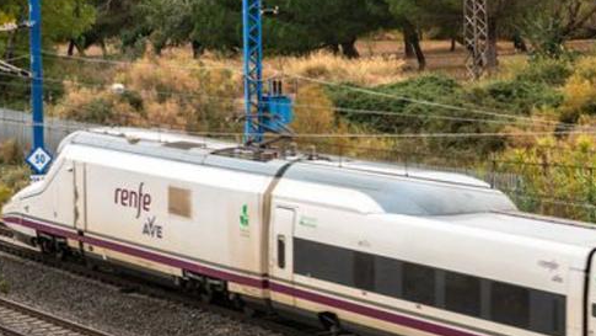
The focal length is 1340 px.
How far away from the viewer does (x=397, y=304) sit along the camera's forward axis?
2029 centimetres

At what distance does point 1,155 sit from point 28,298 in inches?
768

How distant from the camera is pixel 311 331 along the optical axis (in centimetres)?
2324

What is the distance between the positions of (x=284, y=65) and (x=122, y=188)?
2853 cm

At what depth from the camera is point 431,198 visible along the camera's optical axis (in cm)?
2048

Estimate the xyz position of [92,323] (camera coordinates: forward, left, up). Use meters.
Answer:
(24.80, 3.79, -2.86)

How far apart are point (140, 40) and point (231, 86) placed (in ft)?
69.8

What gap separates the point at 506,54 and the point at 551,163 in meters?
32.2

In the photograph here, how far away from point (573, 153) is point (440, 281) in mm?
14307

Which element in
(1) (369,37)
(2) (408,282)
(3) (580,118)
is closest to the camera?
(2) (408,282)

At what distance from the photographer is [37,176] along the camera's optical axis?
34944 mm

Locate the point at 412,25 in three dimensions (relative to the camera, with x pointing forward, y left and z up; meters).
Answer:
(57.14, -4.90, 6.11)

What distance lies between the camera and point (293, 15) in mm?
61408

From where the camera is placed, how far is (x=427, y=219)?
65.5ft

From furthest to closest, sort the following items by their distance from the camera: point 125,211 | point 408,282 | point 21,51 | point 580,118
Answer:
point 21,51 > point 580,118 > point 125,211 > point 408,282

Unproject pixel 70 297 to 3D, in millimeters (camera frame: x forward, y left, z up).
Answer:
(26930, 4556, -2587)

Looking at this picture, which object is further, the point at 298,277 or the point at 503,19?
the point at 503,19

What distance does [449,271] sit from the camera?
1924cm

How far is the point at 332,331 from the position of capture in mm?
21985

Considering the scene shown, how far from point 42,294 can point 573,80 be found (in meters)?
20.8

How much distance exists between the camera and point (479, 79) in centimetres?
4561

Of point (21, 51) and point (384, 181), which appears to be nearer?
point (384, 181)
